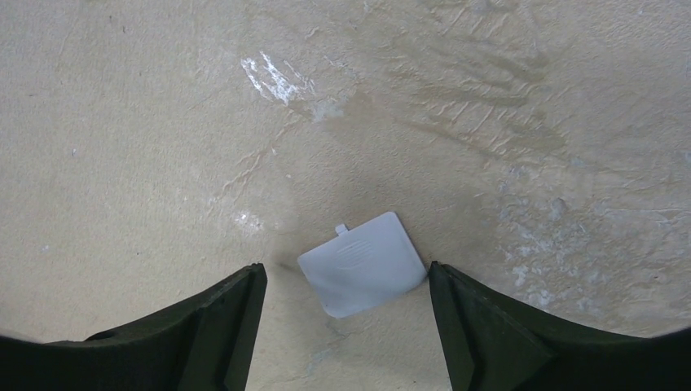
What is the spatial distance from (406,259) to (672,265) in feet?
0.345

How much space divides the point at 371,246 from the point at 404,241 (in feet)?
0.047

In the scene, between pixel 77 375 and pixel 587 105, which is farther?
pixel 587 105

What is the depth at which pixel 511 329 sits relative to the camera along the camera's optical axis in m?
0.074

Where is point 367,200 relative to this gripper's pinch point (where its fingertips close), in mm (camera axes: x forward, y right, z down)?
(1, 9, -26)

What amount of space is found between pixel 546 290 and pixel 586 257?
2.1cm

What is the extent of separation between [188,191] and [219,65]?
5.7cm

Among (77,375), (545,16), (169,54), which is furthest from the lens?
(169,54)

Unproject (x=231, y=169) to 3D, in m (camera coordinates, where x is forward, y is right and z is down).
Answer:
(0.154, -0.052, -0.014)

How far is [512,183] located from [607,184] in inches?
1.37

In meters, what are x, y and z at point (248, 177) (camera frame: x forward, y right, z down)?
(0.154, -0.045, -0.010)

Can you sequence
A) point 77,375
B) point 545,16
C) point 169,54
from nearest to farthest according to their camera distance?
point 77,375
point 545,16
point 169,54

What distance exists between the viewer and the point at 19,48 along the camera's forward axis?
153 mm

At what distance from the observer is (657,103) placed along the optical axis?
0.125 m

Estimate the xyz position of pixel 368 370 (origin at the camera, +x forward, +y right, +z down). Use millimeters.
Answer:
(173, 8, 83)

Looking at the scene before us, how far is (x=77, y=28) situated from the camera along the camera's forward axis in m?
0.147

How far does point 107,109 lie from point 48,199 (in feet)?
0.196

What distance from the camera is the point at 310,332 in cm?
17.2

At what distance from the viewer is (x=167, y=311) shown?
0.090m

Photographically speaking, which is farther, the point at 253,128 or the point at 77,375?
the point at 253,128

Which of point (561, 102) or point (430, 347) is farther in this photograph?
point (430, 347)

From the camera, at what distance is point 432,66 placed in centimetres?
13.2

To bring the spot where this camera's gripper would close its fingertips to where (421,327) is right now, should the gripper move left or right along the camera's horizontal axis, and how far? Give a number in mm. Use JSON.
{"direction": "right", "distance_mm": 34}

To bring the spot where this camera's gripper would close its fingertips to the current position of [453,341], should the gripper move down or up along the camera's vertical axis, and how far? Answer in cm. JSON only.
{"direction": "down", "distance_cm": 2.0}

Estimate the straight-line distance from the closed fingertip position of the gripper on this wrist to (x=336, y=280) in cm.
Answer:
1.7

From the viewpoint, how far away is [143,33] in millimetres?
144

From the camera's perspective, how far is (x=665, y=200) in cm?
13.3
